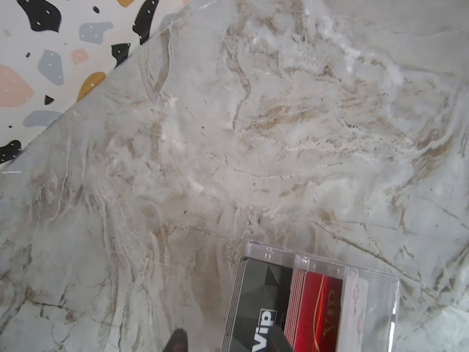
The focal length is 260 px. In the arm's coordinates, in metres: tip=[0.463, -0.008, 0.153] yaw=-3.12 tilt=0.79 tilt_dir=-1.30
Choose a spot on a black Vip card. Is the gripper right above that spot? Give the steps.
Black Vip card: at (260, 299)
Where the gripper would land: (251, 319)
Error right in the image ~ 0.005 m
Error up in the image ~ 0.011 m
Image right, in the arm's axes = (cos(yaw), sin(yaw)) = (cos(-3.12), sin(-3.12)) = (-1.000, -0.022)
Image up, in the arm's axes = (-sin(yaw), cos(yaw)) = (0.022, -1.000)
Move = error right * image right + error up * image up = 0.005 * (-1.000, -0.022) + 0.011 * (0.022, -1.000) = (-0.005, -0.011) m
Target = tip + move = (0.463, -0.008) + (-0.005, -0.011) = (0.458, -0.019) m
Distance to move = sqrt((-0.005)**2 + (-0.011)**2) = 0.012 m
Lined up (within 0.02 m)? 0.012 < 0.02, so yes
